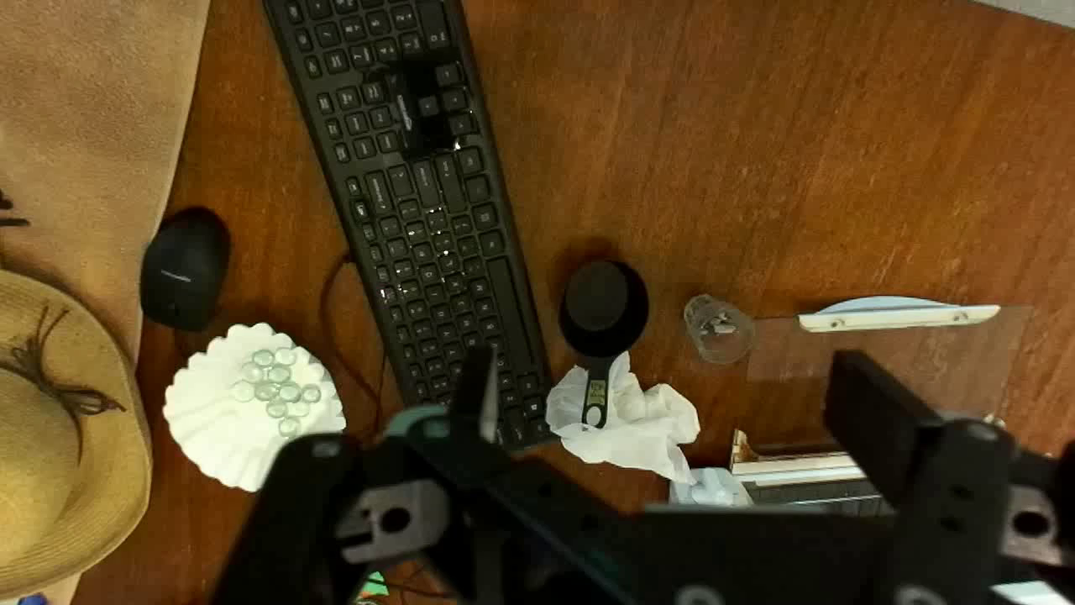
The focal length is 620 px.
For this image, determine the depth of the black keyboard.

~0.503m

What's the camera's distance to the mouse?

~0.496m

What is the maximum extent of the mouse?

~0.105m

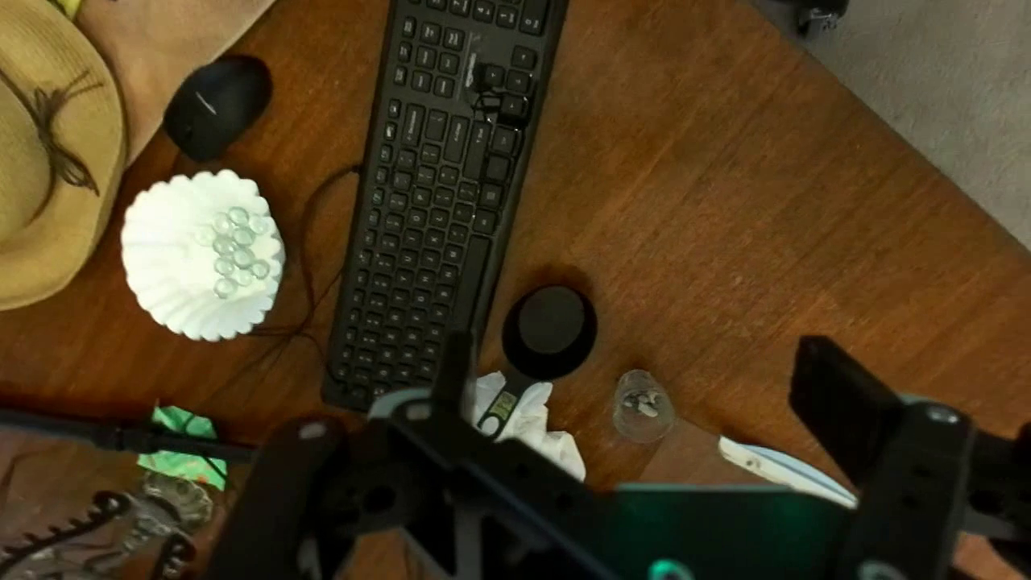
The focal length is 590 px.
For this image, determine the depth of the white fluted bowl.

~0.552m

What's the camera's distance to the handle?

~0.534m

